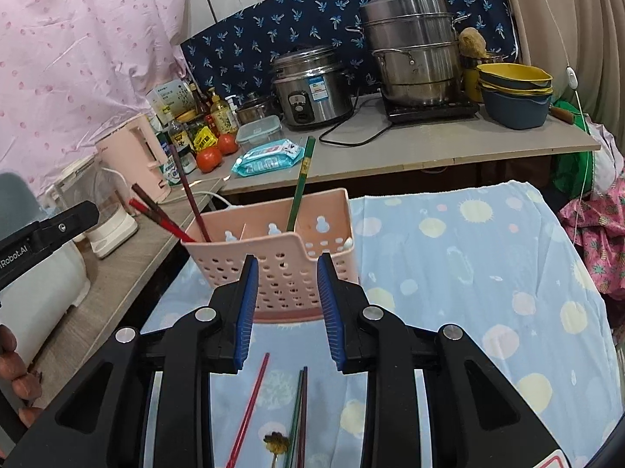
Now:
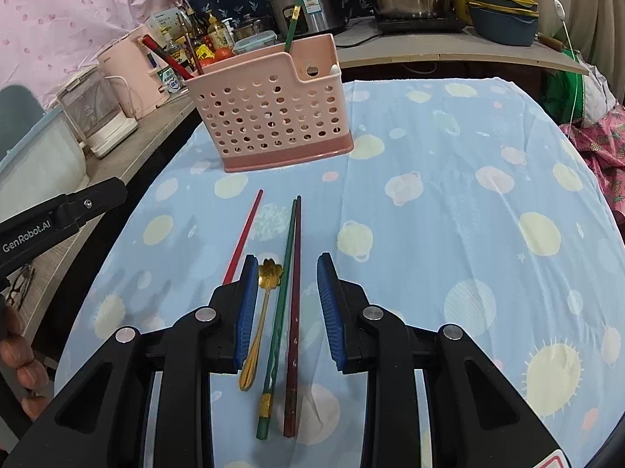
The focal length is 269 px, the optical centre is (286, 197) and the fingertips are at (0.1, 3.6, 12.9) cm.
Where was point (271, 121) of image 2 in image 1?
[278, 290]
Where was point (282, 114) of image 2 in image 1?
[289, 285]
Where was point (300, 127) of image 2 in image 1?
[308, 295]
